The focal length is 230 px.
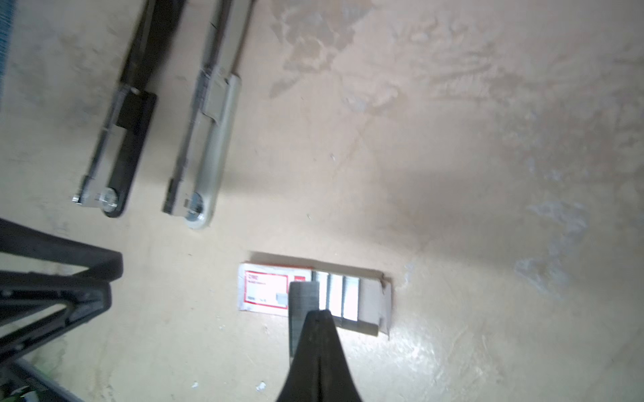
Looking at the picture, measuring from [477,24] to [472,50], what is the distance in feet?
0.06

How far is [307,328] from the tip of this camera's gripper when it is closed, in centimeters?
1.4

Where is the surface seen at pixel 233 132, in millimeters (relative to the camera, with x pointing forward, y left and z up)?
(235, 88, 64)

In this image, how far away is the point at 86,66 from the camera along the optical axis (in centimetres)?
32.4

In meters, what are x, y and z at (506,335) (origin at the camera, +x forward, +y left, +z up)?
(0.152, -0.127, -0.087)

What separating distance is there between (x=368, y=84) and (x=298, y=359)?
0.19 meters

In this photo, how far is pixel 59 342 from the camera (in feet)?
1.02

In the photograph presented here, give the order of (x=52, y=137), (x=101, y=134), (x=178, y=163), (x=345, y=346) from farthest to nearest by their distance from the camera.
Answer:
(x=52, y=137)
(x=101, y=134)
(x=178, y=163)
(x=345, y=346)

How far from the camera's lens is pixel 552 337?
14.5cm

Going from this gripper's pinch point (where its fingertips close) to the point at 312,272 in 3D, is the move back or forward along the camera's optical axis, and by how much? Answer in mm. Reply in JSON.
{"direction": "forward", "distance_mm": 95}

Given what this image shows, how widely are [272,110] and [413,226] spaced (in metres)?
0.16

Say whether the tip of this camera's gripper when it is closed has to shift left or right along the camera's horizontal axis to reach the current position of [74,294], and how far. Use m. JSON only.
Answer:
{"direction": "left", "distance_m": 0.113}

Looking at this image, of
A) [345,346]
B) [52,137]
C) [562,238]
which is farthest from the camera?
[52,137]

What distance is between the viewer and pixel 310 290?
0.308ft

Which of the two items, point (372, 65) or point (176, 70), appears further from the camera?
point (176, 70)

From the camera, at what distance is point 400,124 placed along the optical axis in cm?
18.1

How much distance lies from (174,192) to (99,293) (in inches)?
4.43

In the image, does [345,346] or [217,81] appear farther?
[217,81]

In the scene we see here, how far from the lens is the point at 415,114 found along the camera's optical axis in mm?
178

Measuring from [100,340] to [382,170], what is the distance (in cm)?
38.9

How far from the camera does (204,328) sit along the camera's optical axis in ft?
0.76

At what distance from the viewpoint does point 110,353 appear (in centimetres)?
27.6

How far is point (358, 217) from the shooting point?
188 mm

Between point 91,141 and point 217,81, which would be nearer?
point 217,81

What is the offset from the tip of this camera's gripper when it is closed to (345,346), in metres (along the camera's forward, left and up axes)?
(0.091, -0.024, -0.063)

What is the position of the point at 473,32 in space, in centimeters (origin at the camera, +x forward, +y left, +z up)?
(16.8, -11.5, 11.6)

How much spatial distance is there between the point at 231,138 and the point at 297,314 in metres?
0.19
